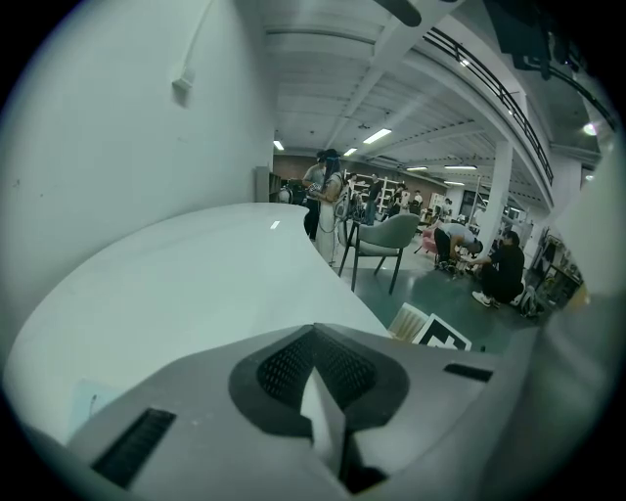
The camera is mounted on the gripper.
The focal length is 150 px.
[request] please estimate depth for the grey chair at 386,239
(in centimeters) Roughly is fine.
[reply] 98 cm.
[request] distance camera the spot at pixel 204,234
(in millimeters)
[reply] 315 mm.
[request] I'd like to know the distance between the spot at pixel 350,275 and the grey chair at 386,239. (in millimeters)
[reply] 711 mm.
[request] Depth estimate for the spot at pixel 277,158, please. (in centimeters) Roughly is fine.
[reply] 467 cm.
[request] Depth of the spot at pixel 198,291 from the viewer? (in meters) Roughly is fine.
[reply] 0.15 m.
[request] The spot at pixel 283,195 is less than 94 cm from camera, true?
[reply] No.
